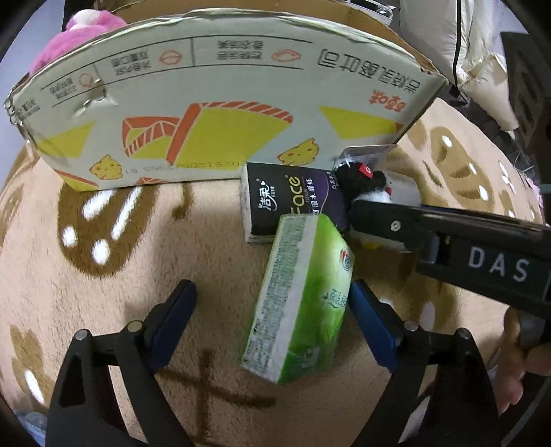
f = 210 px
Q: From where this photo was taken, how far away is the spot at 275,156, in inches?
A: 4.8
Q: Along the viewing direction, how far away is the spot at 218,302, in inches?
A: 4.5
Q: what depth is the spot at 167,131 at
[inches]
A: 3.5
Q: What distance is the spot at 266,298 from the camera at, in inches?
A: 3.4
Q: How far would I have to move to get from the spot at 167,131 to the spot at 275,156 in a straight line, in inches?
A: 2.5
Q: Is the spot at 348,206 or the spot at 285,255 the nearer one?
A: spot at 285,255
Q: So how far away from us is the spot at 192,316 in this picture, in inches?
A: 4.3
